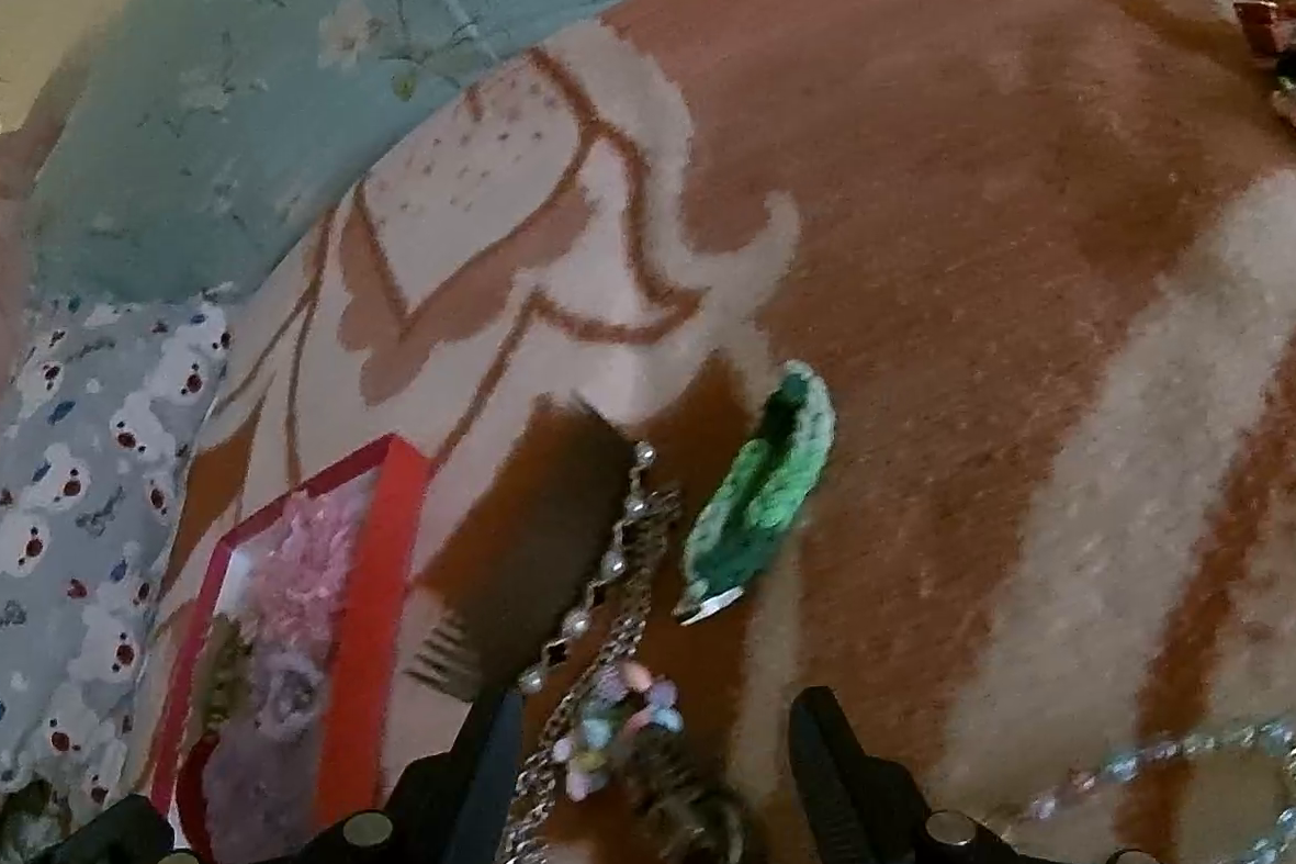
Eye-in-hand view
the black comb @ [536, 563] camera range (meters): 0.272
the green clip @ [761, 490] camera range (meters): 0.208
